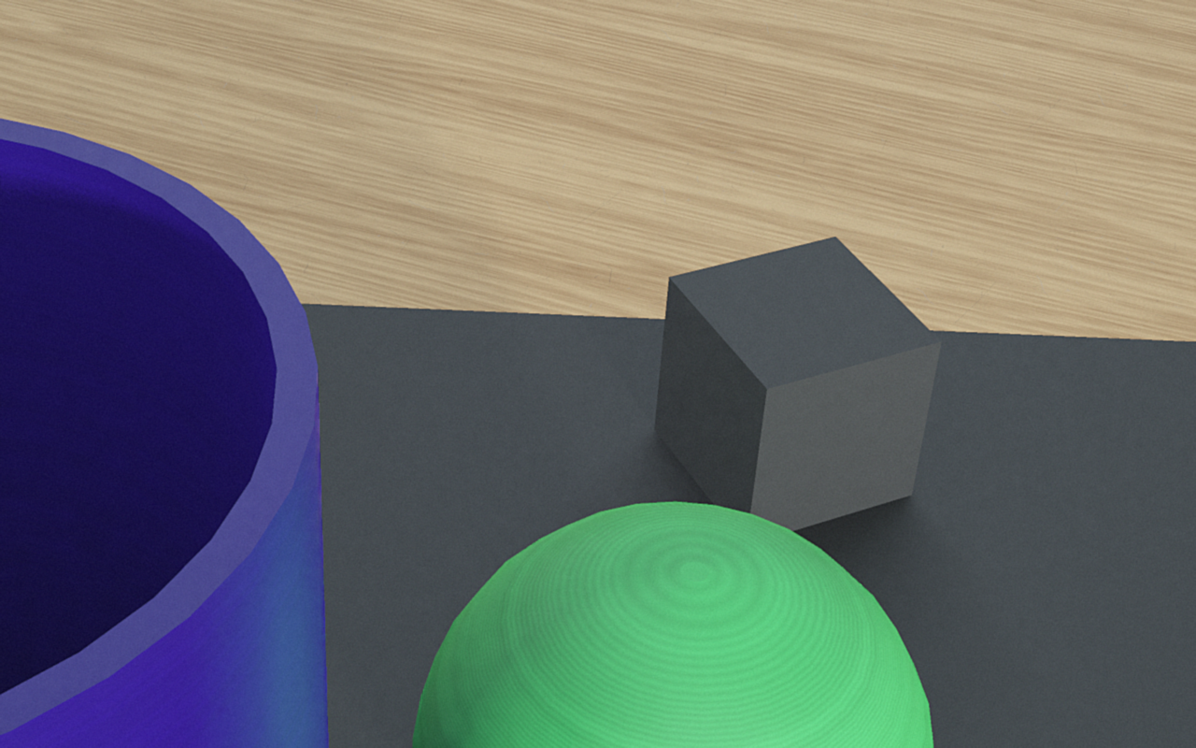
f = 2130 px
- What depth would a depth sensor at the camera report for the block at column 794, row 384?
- About 28.9 cm from the camera.
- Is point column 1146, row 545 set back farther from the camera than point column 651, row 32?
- No.
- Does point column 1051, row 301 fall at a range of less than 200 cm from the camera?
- Yes.
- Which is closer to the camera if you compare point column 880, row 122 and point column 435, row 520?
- Point column 435, row 520 is in front.
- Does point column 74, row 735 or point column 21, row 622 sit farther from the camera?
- Probably point column 21, row 622.
